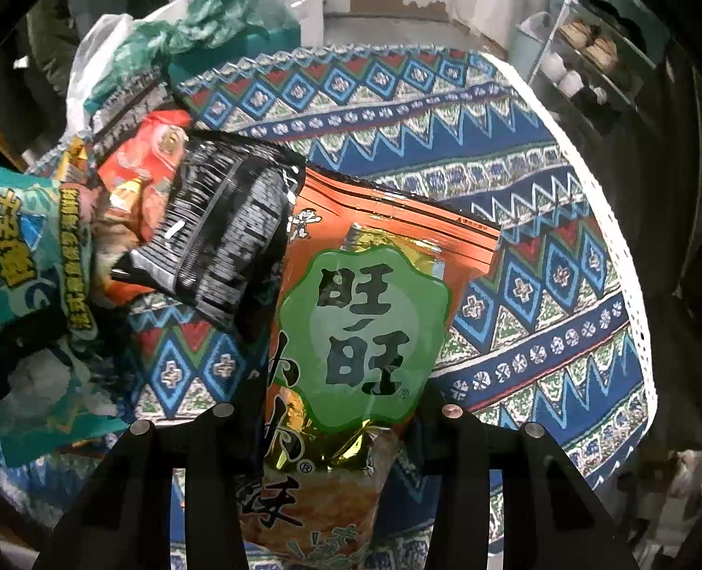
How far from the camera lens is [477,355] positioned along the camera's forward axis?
0.465ft

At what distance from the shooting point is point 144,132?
15.0 centimetres

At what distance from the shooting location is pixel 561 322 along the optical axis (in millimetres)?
142

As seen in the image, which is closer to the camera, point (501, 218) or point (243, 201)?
point (243, 201)

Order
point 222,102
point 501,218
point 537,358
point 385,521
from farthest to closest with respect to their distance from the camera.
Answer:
point 222,102
point 501,218
point 537,358
point 385,521

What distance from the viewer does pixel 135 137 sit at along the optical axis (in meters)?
0.153

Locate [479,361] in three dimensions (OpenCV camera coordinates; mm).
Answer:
(70, 41, 140)

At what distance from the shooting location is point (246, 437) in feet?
0.219

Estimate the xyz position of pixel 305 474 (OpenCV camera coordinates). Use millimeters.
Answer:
(-12, 54, 69)

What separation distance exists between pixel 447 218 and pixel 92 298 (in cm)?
19.5

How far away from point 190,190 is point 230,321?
0.222ft

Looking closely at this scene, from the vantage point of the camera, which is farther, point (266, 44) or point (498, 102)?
point (266, 44)

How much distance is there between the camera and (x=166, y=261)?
0.113 metres

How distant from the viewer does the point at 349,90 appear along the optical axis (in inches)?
7.83

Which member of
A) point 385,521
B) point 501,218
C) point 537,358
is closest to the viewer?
point 385,521

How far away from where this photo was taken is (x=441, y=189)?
0.174m

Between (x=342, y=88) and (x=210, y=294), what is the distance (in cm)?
19.5

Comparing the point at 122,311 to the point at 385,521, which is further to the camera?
the point at 122,311

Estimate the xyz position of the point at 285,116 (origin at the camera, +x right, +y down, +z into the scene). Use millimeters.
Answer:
(-49, -132, 192)

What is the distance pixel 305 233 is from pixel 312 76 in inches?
7.40

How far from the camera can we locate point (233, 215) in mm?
128

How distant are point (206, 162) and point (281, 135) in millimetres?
85
